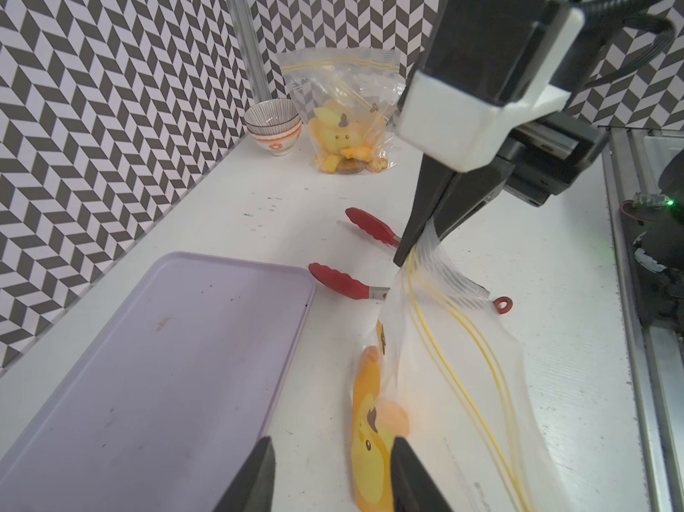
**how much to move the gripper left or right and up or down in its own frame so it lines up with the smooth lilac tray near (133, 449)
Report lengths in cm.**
18.4 centimeters left, then 21.6 centimeters down

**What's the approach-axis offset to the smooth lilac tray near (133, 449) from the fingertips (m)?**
0.139 meters

